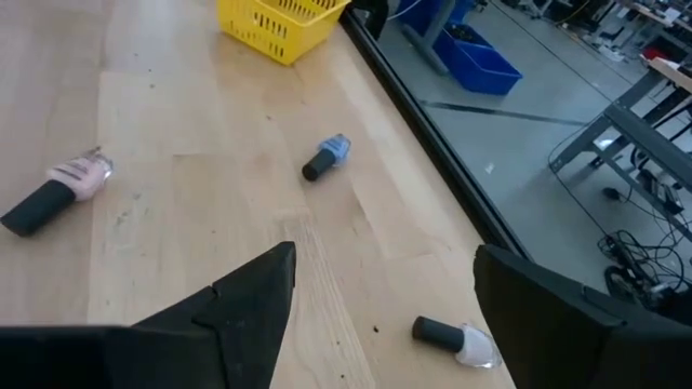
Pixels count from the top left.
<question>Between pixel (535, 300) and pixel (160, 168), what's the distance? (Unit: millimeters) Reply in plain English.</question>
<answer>The direct distance between pixel (535, 300) and pixel (160, 168) works out to 246 mm.</answer>
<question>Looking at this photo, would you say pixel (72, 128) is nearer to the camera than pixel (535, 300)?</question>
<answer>no</answer>
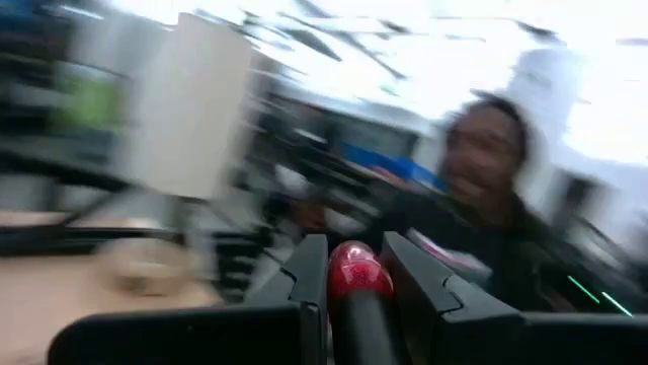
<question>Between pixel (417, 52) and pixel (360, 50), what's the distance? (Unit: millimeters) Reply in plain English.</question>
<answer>The direct distance between pixel (417, 52) and pixel (360, 50) works out to 597 mm.</answer>
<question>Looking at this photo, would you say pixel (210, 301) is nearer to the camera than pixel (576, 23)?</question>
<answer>yes</answer>
